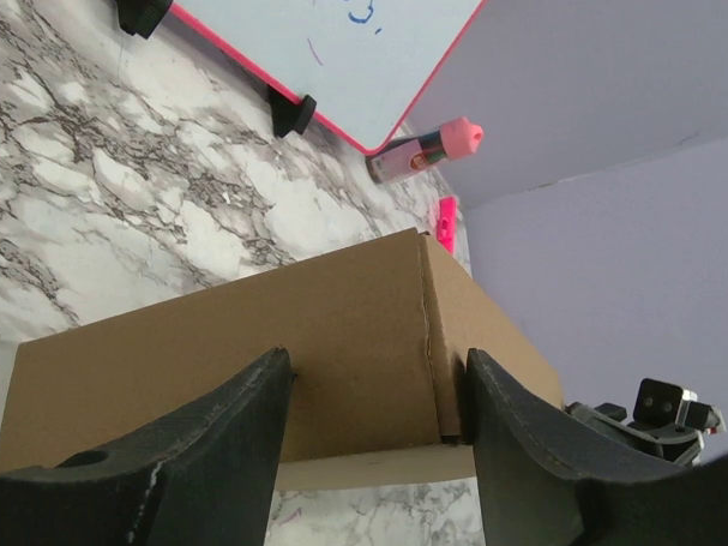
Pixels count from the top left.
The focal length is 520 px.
Would you need to slide right to line up with the whiteboard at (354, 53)? (yes/no) Answer: No
Along the approach direction, how far must the gripper still advance to reach the whiteboard? Round it. Answer: About 35 cm
Gripper pointing at the cardboard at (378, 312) with under 3 cm of offset from its axis? (yes/no) Answer: Yes
